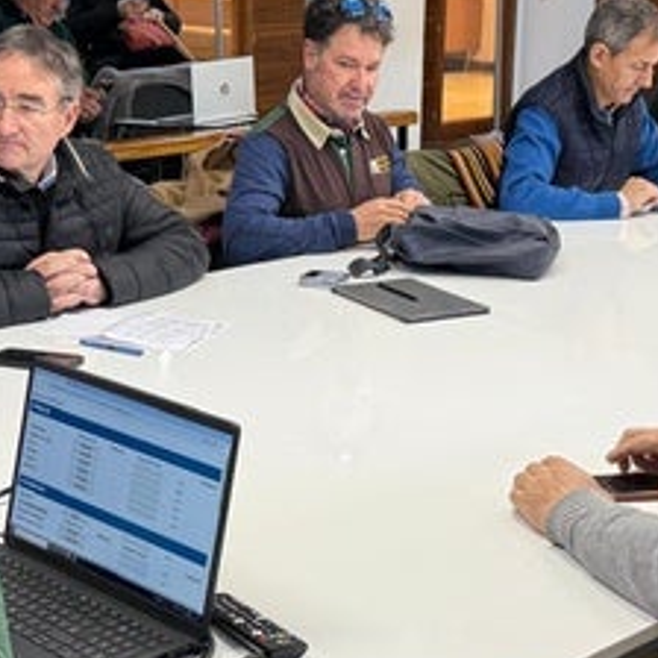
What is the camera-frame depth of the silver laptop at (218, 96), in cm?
532.8
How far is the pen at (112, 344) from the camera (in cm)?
258.4
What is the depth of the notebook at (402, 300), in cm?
288.3
